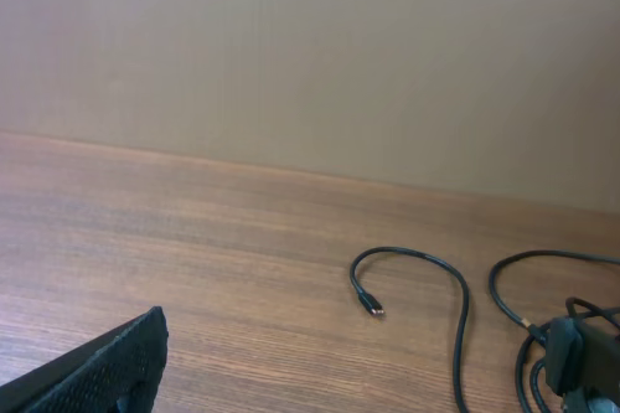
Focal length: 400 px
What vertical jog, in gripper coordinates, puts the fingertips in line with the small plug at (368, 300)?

The gripper should go 18.2cm down.

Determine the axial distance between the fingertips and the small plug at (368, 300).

About 22.9cm along the axis.

